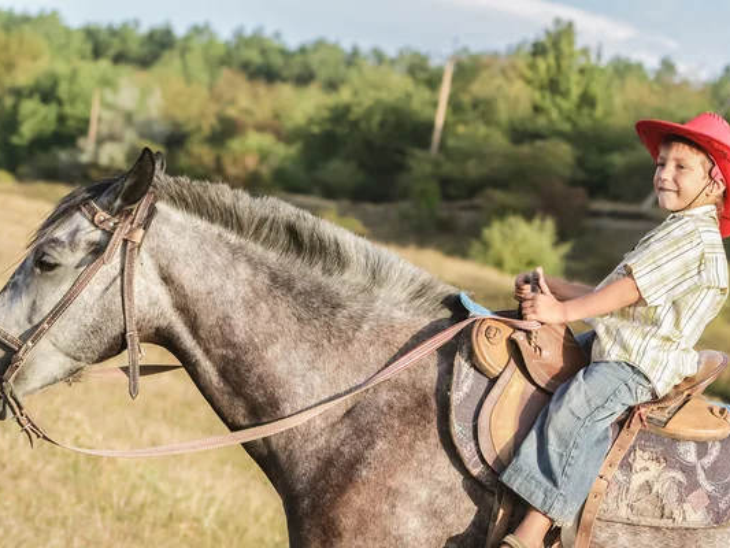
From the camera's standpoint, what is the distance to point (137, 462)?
8470 millimetres

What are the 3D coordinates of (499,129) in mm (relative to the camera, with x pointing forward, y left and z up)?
(59983, -9056, 9753)

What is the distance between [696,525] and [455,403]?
1.10 meters

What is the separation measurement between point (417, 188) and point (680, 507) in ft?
162

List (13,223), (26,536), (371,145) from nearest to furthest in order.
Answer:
(26,536) → (13,223) → (371,145)

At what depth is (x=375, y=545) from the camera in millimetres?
3599

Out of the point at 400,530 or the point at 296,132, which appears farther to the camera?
the point at 296,132

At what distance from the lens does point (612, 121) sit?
195 ft

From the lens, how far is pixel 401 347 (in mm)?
3951

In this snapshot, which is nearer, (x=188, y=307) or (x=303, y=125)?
(x=188, y=307)

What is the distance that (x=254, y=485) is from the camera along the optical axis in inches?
387

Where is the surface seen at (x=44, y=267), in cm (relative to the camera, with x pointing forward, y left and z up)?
(377, 137, 3)

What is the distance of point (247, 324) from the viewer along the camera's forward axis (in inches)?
155

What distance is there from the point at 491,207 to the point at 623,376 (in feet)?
152

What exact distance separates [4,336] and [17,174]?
77.7 m

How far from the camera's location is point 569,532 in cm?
354

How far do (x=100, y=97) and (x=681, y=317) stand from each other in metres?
78.3

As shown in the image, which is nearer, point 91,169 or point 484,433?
point 484,433

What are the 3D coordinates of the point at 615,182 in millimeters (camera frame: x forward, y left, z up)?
(52553, -14782, 5374)

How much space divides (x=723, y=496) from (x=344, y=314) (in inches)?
69.7

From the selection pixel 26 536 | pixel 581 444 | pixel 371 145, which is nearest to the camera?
pixel 581 444

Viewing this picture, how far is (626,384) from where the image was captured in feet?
11.8

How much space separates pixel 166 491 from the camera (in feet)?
25.6
